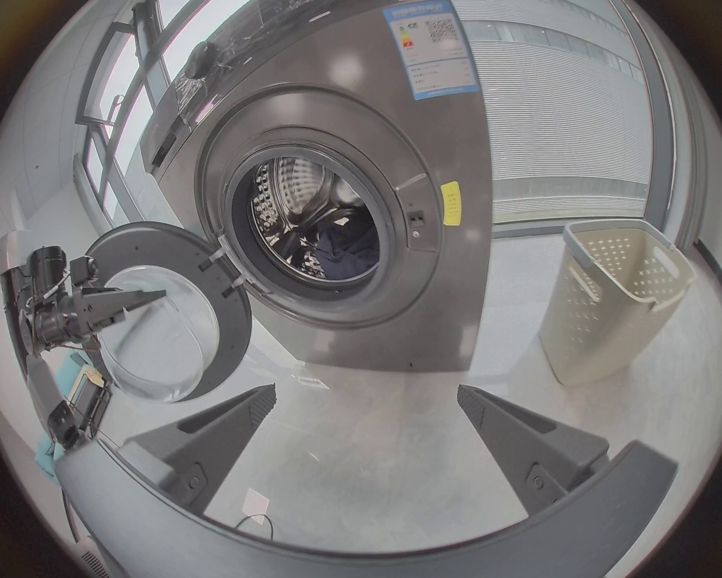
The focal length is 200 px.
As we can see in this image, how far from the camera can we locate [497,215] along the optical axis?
897mm

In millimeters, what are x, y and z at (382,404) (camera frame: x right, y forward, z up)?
(61, 508, -334)

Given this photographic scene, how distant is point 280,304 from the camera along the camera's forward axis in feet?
1.532

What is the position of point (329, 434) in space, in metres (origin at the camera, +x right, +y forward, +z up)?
(-0.094, 0.481, -0.424)

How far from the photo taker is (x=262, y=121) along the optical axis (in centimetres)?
18.5

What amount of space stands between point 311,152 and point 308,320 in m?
0.374

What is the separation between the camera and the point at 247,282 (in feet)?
1.413

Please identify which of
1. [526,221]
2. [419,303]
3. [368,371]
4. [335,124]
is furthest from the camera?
[526,221]

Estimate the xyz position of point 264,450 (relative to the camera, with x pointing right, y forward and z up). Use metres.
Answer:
(-0.312, 0.471, -0.524)

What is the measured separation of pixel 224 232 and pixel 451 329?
49.8cm

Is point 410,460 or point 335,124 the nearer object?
point 335,124

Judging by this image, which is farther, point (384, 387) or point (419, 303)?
point (384, 387)

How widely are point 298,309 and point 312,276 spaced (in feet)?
0.286

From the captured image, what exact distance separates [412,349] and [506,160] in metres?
0.962

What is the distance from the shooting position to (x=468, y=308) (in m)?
0.315

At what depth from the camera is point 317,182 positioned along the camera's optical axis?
509 mm

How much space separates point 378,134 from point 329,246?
0.317 m

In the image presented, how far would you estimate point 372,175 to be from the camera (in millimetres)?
217

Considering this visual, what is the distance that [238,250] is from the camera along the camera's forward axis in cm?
36.1

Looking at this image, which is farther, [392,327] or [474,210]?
[392,327]

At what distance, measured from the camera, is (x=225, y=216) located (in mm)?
304

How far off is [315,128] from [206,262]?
1.064 feet

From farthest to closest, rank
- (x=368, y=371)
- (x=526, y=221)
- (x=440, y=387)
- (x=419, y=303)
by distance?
(x=526, y=221), (x=368, y=371), (x=440, y=387), (x=419, y=303)
